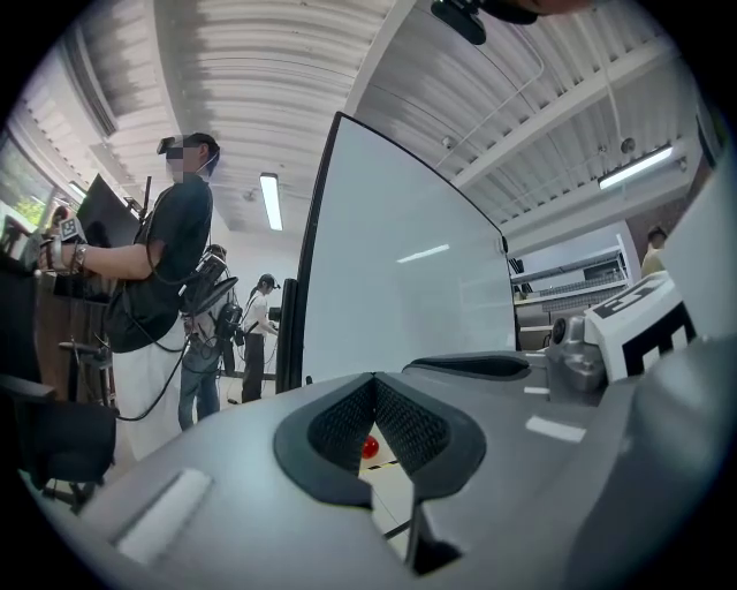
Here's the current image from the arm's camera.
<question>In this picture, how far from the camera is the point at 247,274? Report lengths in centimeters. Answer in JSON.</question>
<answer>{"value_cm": 274.6}</answer>
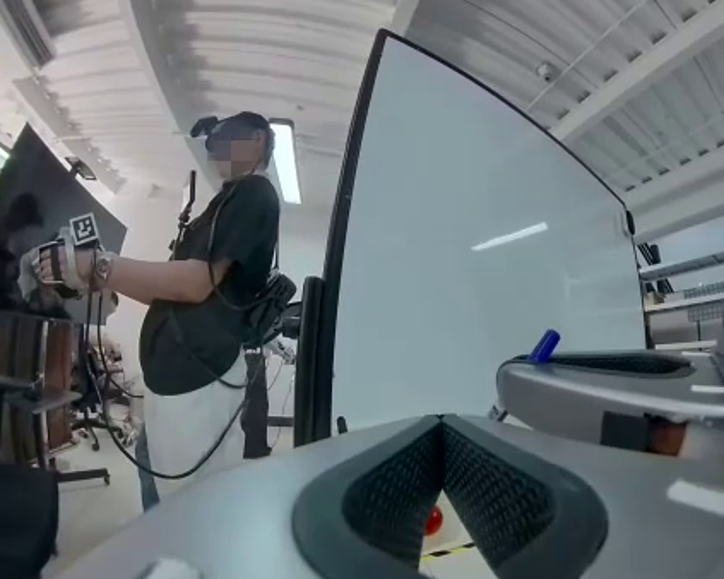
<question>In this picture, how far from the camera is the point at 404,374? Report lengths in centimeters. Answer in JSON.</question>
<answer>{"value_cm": 31.8}</answer>
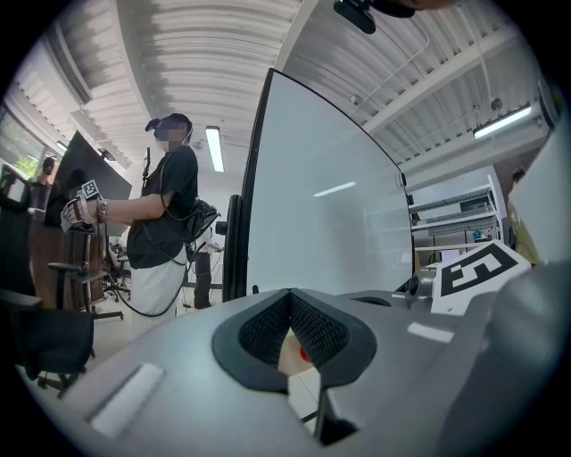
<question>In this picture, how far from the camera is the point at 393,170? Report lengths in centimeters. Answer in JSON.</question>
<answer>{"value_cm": 78.3}</answer>
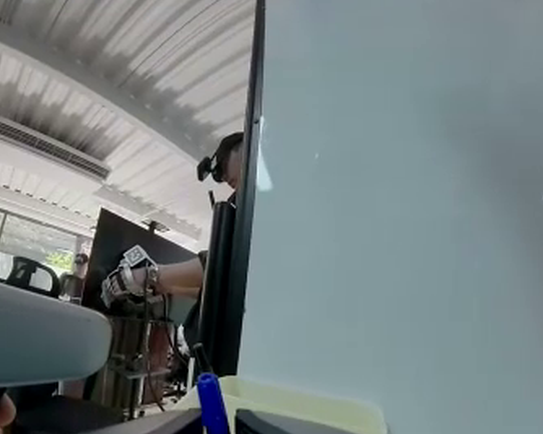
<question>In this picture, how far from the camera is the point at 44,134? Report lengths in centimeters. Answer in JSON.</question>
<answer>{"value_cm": 214.1}</answer>
